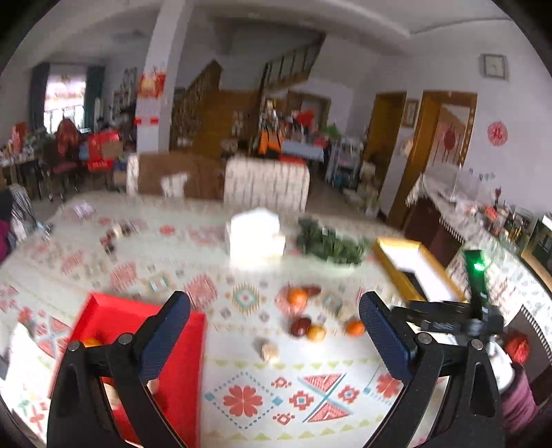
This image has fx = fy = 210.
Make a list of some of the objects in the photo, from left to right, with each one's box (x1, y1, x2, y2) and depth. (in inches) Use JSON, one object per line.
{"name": "red tray", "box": [69, 293, 206, 448], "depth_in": 10.6}
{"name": "patterned covered chair", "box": [224, 158, 310, 212], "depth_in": 38.5}
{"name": "white tissue box", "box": [225, 223, 286, 261], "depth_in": 19.3}
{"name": "orange fruit", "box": [287, 287, 308, 308], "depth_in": 15.7}
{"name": "green leafy vegetable", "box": [296, 218, 370, 265], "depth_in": 21.4}
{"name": "yellow fruit", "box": [307, 325, 326, 342], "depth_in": 13.0}
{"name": "orange fruit", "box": [345, 319, 365, 337], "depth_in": 13.7}

